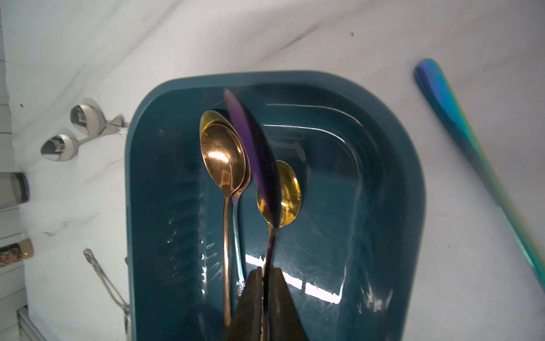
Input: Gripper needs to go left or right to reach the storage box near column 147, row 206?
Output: Left for the storage box near column 147, row 206.
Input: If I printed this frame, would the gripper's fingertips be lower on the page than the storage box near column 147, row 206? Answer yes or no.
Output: Yes.
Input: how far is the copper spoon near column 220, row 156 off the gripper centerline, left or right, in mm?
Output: Probably 34 millimetres left.
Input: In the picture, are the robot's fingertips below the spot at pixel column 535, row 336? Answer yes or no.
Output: No.
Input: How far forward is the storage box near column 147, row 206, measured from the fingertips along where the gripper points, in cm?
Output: Approx. 5 centimetres.
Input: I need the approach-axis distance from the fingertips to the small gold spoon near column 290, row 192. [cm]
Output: 5 centimetres along the approach axis.
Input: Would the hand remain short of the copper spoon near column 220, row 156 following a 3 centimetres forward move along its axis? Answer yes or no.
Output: yes
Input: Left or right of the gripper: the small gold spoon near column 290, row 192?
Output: It's right for the small gold spoon near column 290, row 192.
